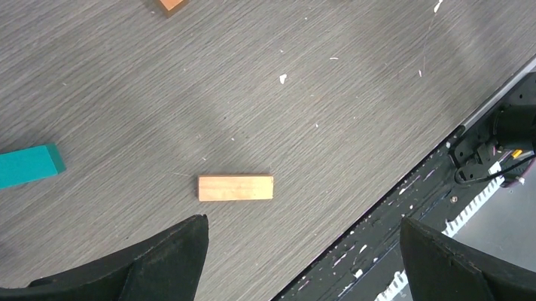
From the camera's view, which side of the teal block located at (x=19, y=167), left or right, is farther from the gripper?

left

If I tell a helper to swap the pale orange block located at (x=218, y=187) with the teal block located at (x=19, y=167), in which direction would they carry the teal block located at (x=19, y=167) across the image, left or right?

right

